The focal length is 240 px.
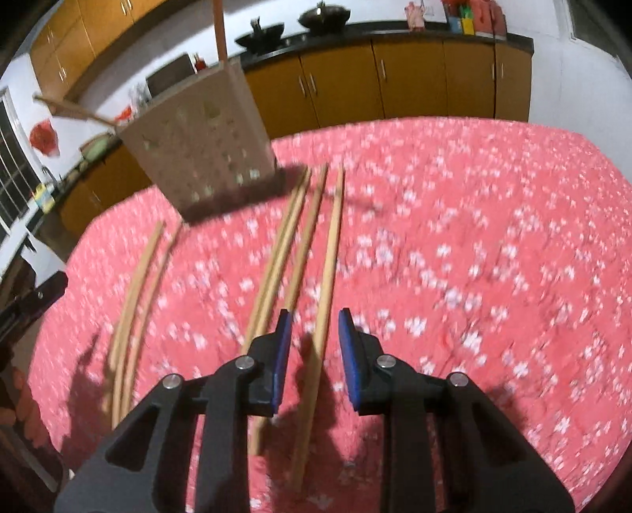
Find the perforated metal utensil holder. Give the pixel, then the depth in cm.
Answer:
(202, 146), 18.9 cm

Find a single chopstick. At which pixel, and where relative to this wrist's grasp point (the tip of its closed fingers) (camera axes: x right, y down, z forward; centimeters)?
[326,283], offset (0.6, -1.9, 3.1)

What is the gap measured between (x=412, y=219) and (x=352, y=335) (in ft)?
0.390

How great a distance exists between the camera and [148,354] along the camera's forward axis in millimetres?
157

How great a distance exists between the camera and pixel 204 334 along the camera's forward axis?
0.520 ft

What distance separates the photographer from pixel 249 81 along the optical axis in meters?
0.984

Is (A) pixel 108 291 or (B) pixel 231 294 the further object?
(A) pixel 108 291

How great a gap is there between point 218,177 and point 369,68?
1218 millimetres

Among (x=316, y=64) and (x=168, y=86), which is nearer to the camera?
(x=316, y=64)

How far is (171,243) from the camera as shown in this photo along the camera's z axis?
243 millimetres

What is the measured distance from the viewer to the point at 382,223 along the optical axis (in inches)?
7.20

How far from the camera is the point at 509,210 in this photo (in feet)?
0.517

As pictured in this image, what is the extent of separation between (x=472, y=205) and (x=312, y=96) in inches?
48.14

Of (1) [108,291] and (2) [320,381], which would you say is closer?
(2) [320,381]

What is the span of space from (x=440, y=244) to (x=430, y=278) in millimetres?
31

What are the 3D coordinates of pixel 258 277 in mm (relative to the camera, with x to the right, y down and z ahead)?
(-43, 15, 180)

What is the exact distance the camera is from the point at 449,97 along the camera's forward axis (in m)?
1.027

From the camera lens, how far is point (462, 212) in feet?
0.556

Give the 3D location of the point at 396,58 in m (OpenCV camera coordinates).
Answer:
(0.425, -1.034, 0.889)
